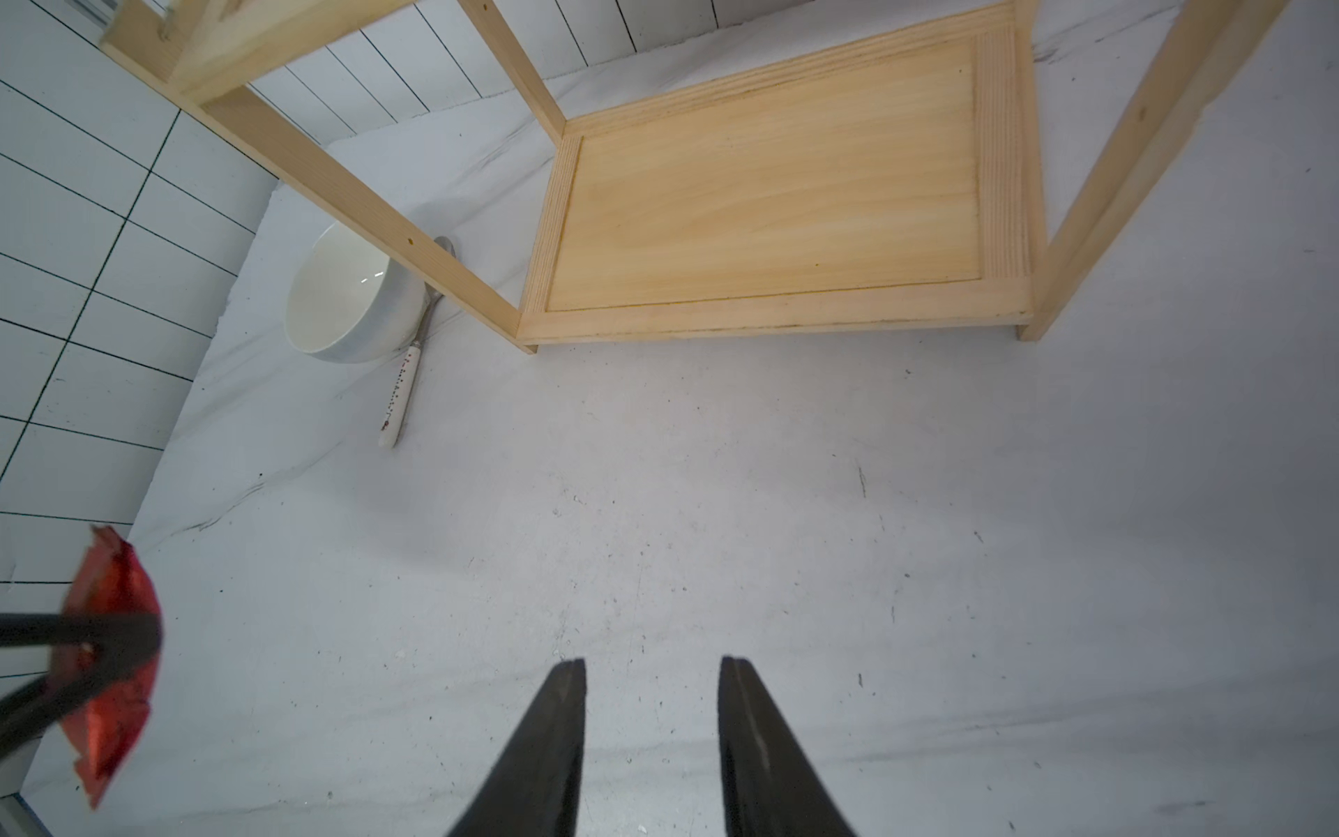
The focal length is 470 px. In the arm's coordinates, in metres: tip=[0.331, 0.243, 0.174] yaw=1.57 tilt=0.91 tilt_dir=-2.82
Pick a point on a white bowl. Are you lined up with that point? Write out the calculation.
White bowl: at (347, 297)
Where the gripper would land if lowered vertically: (773, 649)
Error right in the image ≈ -0.337 m
Error up in the image ≈ 0.253 m
Image right, in the arm's axes = (cos(yaw), sin(yaw)) = (cos(1.57), sin(1.57)) = (0.001, 1.000)
Image up, in the arm's axes = (-sin(yaw), cos(yaw)) = (-1.000, 0.001)
Move = error right · image right + error up · image up = -0.337 · (0.001, 1.000) + 0.253 · (-1.000, 0.001) = (-0.253, -0.337) m
New position = tip + move = (0.331, 0.243) + (-0.253, -0.337) = (0.078, -0.094) m
Length of the move = √((-0.253)² + (-0.337)²) = 0.421 m
Lined up (within 0.02 m)? 0.421 ≥ 0.02, so no
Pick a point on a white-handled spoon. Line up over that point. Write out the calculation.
White-handled spoon: at (401, 391)
Where the gripper would land if lowered vertically: (773, 649)
Error right in the image ≈ -0.285 m
Error up in the image ≈ 0.173 m
Image right, in the arm's axes = (cos(yaw), sin(yaw)) = (cos(1.57), sin(1.57)) = (0.001, 1.000)
Image up, in the arm's axes = (-sin(yaw), cos(yaw)) = (-1.000, 0.001)
Move = error right · image right + error up · image up = -0.285 · (0.001, 1.000) + 0.173 · (-1.000, 0.001) = (-0.173, -0.285) m
New position = tip + move = (0.331, 0.243) + (-0.173, -0.285) = (0.158, -0.042) m
Length of the move = √((-0.173)² + (-0.285)²) = 0.333 m
Lined up to begin with (within 0.02 m)? 0.333 ≥ 0.02, so no
